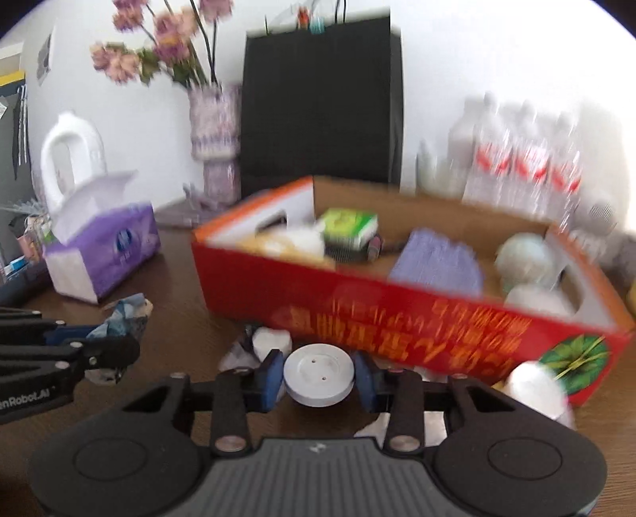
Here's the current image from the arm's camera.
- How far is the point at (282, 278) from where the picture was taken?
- 188 millimeters
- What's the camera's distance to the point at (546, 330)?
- 130 millimeters
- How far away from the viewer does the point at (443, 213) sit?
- 333 millimeters
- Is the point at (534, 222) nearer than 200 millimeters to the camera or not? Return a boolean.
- False
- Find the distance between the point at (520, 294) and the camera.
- 198 millimeters
